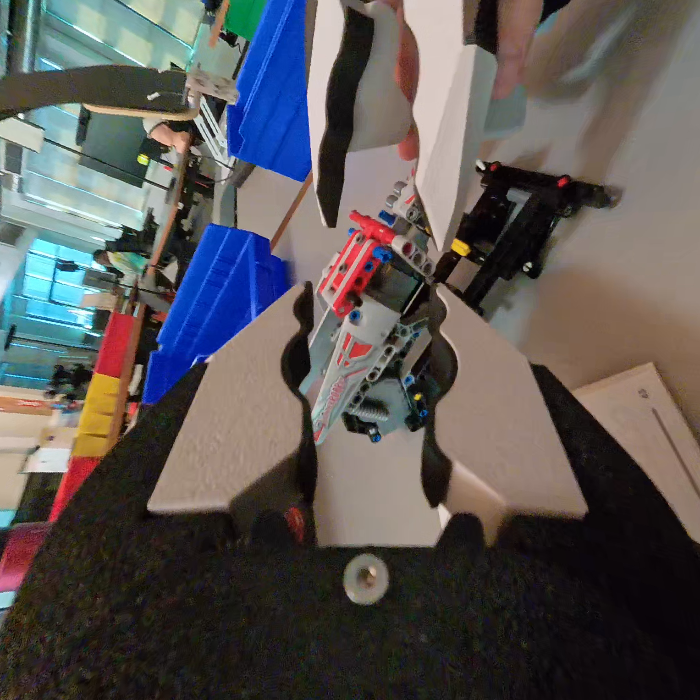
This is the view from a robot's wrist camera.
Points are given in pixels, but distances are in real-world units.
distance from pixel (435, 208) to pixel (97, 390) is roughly 202.9 cm
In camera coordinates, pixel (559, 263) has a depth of 18.1 cm.
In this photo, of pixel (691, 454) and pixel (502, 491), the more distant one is pixel (691, 454).
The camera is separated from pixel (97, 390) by 177.3 cm.
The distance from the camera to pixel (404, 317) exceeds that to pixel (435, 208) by 5.9 cm.
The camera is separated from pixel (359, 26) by 14.8 cm.
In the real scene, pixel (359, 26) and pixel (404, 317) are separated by 13.0 cm, point to point.
